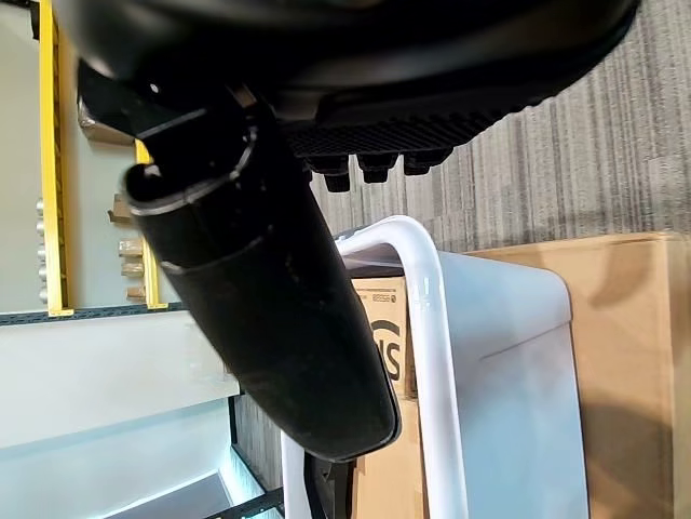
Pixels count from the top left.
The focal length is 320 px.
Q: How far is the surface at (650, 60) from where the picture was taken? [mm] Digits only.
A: 488
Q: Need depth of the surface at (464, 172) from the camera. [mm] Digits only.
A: 759
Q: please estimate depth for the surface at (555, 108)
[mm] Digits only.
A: 600
